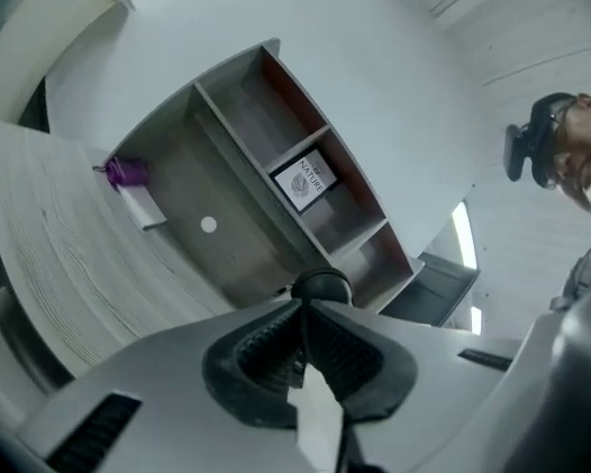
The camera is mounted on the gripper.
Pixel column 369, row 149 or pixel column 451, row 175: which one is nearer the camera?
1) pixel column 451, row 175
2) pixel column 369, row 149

2) pixel column 369, row 149

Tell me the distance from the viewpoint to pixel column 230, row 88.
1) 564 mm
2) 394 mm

2) 394 mm

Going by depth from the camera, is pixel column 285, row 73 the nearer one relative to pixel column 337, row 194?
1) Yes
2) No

1) Yes

